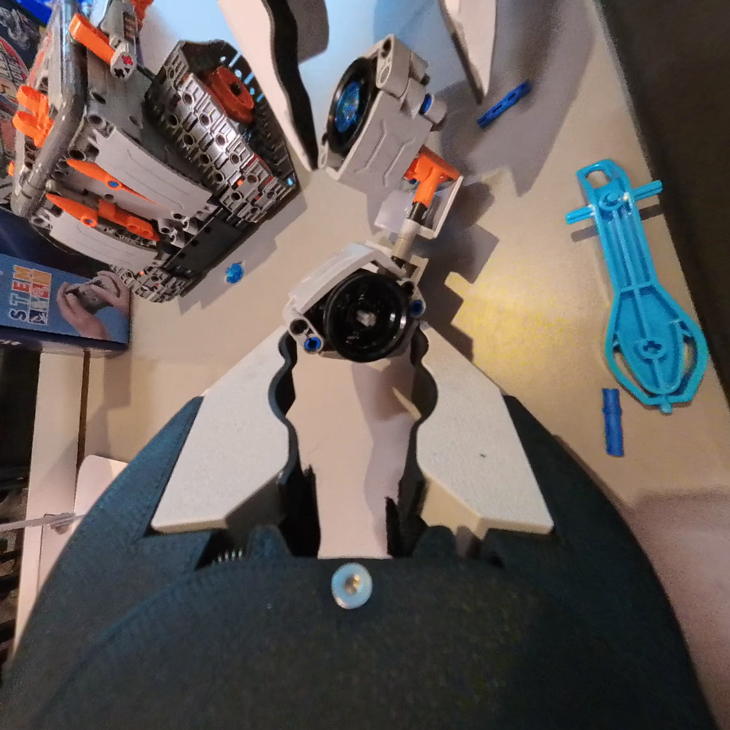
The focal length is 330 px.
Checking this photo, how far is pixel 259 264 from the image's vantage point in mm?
238

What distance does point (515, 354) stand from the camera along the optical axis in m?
0.14

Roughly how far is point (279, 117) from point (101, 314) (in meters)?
0.29

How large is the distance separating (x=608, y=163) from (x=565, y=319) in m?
0.06

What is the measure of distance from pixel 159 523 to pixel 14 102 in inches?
16.98

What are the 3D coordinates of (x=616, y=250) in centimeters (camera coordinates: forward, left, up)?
(12.4, -9.3, 4.3)

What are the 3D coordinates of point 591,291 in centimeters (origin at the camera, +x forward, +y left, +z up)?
(13.3, -9.0, 3.0)

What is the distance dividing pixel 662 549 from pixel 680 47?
0.17 m

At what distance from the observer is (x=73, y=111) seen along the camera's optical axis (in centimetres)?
14.4

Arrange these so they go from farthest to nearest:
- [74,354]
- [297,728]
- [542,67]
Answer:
1. [74,354]
2. [542,67]
3. [297,728]

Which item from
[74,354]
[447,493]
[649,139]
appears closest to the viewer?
[447,493]

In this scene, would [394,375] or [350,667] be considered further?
[394,375]

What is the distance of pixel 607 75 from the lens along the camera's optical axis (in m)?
0.14

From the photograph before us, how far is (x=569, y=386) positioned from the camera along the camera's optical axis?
0.13 meters

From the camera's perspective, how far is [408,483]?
0.247 ft

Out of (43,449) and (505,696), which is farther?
(43,449)

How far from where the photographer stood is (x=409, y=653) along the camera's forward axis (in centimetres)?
4.4

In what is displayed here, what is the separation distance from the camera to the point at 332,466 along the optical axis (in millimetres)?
188

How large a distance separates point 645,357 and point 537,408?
0.04 m

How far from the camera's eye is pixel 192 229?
216 millimetres

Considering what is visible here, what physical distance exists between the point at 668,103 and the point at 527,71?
0.07 meters

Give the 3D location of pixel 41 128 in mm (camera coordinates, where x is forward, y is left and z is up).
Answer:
(166, 172, 126)
